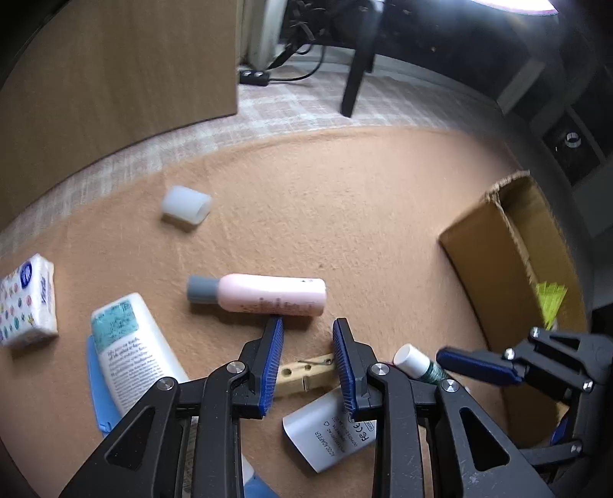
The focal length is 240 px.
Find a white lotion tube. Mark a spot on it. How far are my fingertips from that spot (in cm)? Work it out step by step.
Where the fingertips would meet: pixel (304, 318), depth ≈ 13.1 cm
White lotion tube: pixel (235, 291), depth ≈ 11.0 cm
Forward = object depth − fingertip depth = 11.0 − 13.1 = -2.1 cm
Right of the fingertips ≈ -3.4 cm
Down from the fingertips ≈ -1.8 cm
Distance = √(forward² + right² + down²) = √((-2.1)² + (-3.4)² + (-1.8)²) = 4.4 cm
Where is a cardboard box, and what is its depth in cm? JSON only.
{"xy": [505, 246], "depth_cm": 10.5}
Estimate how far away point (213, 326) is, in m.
0.117
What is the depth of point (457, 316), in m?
0.145
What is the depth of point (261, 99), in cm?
19.8
